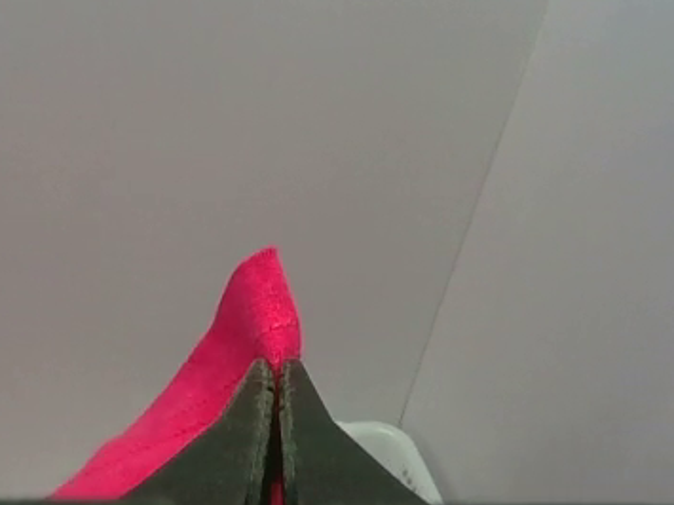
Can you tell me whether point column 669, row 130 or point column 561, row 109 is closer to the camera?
Point column 669, row 130.
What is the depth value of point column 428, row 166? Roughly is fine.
24 in.
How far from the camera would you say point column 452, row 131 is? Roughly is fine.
23 in.
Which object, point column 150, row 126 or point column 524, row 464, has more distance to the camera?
Point column 524, row 464.
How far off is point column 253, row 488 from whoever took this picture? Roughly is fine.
3 in.
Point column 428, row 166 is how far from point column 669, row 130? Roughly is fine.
7 in.
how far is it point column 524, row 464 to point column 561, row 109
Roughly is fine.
11 in.
